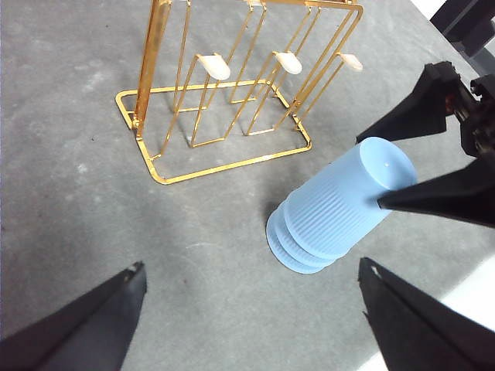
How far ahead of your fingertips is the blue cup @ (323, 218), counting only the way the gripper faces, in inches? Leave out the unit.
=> 6.9
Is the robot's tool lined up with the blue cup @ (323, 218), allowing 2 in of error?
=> nope
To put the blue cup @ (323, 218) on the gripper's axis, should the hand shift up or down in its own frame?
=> down
